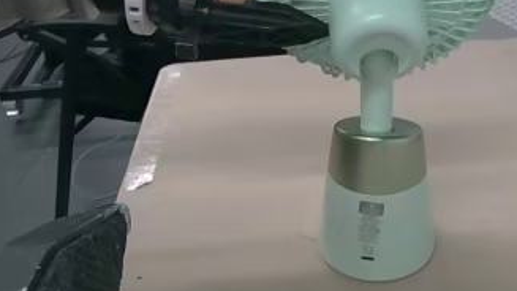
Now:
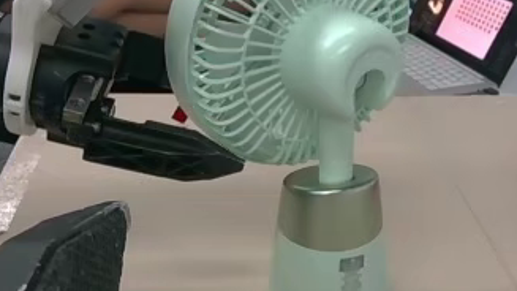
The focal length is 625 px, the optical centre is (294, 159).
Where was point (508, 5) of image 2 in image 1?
out of view
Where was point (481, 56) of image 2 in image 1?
out of view
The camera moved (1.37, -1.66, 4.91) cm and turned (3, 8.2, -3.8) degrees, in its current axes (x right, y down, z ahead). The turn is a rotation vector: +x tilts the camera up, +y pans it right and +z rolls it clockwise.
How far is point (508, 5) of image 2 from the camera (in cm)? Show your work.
In image 1: out of view, so can't triangulate
Depth ~ 100.5 cm
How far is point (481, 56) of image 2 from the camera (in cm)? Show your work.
In image 1: out of view, so can't triangulate
Depth ~ 104.0 cm
